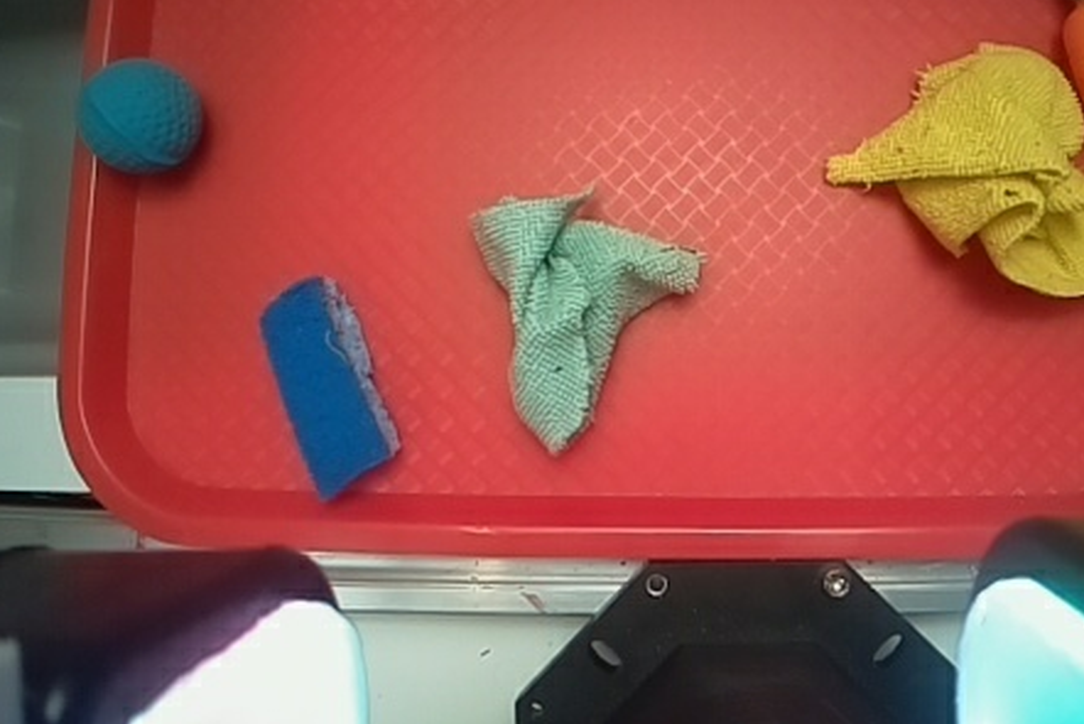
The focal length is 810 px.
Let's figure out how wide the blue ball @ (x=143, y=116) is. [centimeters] about 4.4 cm
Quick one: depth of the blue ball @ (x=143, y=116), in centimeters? about 28.9 cm
